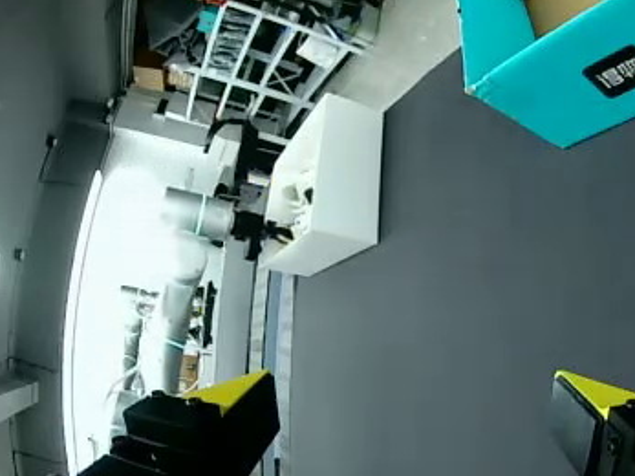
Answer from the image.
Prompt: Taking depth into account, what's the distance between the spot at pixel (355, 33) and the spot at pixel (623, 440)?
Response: 143.4in

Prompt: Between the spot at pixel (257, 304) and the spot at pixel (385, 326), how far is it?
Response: 41.2in

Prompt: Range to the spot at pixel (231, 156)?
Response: 151.6in

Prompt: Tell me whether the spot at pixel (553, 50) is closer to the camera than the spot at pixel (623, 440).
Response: no

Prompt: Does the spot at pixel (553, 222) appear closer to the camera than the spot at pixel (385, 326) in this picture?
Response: yes

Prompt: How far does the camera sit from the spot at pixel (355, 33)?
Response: 124.1in

